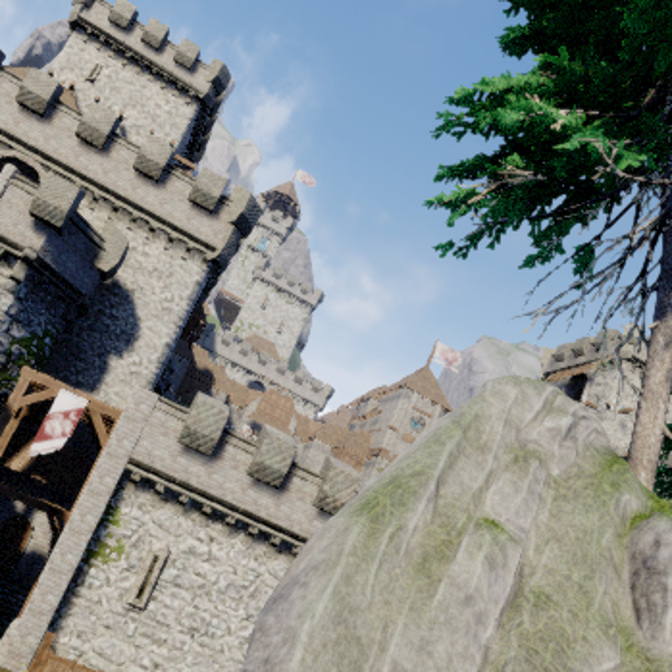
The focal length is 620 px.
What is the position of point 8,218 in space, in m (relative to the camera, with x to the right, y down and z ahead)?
(-13.12, -4.61, 24.15)

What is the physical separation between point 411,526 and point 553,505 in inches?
49.5

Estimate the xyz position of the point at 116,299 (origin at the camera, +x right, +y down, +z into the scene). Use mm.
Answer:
(-10754, -1690, 29444)

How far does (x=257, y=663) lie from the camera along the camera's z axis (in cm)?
272

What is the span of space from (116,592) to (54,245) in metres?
14.2

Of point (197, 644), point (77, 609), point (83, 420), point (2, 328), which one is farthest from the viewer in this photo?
point (83, 420)

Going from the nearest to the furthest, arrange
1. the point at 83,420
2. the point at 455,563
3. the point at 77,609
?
1. the point at 455,563
2. the point at 77,609
3. the point at 83,420

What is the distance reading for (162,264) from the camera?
3081 centimetres

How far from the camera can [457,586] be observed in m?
3.18

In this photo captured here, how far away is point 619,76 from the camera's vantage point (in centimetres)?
796

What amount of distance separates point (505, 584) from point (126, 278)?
29190mm

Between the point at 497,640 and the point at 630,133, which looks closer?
the point at 497,640

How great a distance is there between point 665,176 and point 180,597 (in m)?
20.5

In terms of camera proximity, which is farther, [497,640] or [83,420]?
[83,420]

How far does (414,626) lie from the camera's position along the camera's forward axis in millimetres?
2941

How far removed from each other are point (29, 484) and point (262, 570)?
11.5 metres

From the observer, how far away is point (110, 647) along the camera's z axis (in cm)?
2013

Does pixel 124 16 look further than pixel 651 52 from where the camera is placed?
Yes

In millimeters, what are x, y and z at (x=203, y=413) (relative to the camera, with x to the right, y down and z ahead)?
(-5085, 2959, 22672)

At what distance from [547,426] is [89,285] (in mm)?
25354

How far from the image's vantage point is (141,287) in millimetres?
30075

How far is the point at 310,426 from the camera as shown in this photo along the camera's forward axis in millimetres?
78550

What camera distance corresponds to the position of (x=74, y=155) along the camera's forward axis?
3004 centimetres
